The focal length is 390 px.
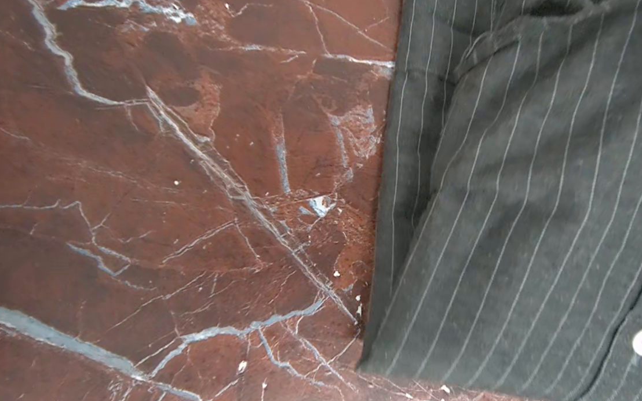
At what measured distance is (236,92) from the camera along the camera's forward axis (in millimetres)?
202

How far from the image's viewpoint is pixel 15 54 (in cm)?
19.4

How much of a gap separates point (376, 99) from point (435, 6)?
0.187 ft

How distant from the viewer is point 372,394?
0.186 metres

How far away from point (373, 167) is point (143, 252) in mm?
113

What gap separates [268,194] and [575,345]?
6.02 inches

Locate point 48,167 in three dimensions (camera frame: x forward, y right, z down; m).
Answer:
(0.188, -0.113, -0.012)

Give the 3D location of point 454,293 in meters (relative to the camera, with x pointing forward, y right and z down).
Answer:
(0.158, 0.058, 0.037)

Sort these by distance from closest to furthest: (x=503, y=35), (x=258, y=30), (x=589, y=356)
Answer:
(x=589, y=356), (x=503, y=35), (x=258, y=30)

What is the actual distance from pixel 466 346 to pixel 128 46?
19.7 centimetres

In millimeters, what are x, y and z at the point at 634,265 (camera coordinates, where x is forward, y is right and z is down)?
(141, 129, 25)

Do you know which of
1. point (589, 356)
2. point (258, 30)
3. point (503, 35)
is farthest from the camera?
point (258, 30)

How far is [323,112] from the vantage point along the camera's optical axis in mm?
205

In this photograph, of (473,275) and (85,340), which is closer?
(473,275)

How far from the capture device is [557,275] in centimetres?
14.6

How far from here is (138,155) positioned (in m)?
0.193

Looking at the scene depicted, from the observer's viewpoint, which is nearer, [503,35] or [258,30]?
[503,35]

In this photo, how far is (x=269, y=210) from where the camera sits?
0.195 meters

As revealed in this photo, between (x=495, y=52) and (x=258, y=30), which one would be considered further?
(x=258, y=30)

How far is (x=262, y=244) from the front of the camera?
192 millimetres

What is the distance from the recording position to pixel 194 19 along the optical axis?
8.08 inches

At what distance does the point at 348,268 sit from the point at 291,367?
5.1 cm

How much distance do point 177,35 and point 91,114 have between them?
0.051 m
